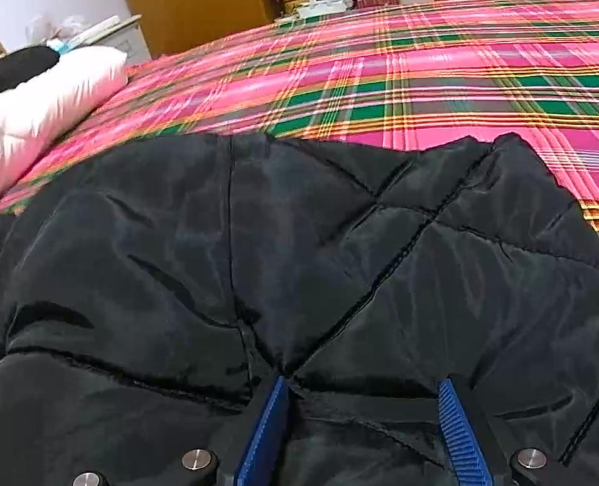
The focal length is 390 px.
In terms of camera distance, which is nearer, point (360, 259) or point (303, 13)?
point (360, 259)

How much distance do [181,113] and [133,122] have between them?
0.135 meters

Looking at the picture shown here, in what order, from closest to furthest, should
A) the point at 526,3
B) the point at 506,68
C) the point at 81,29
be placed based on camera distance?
the point at 506,68 → the point at 526,3 → the point at 81,29

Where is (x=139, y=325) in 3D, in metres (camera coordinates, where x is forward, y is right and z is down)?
(0.125, -0.057, 0.027)

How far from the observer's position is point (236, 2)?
6.031ft

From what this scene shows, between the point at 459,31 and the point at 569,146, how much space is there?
397 millimetres

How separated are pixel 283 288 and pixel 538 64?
0.460 meters

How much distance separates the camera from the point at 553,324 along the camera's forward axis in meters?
0.103

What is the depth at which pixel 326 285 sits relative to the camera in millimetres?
127

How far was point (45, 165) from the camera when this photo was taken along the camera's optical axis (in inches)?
26.38

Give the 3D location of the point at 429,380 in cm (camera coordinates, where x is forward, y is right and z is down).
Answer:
(10.7, 3.9, 4.2)

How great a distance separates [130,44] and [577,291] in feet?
5.748

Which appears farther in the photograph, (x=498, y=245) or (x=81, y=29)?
(x=81, y=29)

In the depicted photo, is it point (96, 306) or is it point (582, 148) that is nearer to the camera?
point (96, 306)

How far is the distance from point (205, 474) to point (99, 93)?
102.2 cm

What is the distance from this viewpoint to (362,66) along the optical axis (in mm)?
486

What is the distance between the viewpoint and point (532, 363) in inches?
3.97

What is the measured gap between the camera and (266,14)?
1.891m

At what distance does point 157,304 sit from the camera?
12.9 centimetres

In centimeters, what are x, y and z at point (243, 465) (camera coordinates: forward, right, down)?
(7.0, -1.3, 4.5)

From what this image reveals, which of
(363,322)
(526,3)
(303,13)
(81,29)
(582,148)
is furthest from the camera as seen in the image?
(303,13)

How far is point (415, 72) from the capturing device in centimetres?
42.7

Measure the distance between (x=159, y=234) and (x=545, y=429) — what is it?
0.152 metres
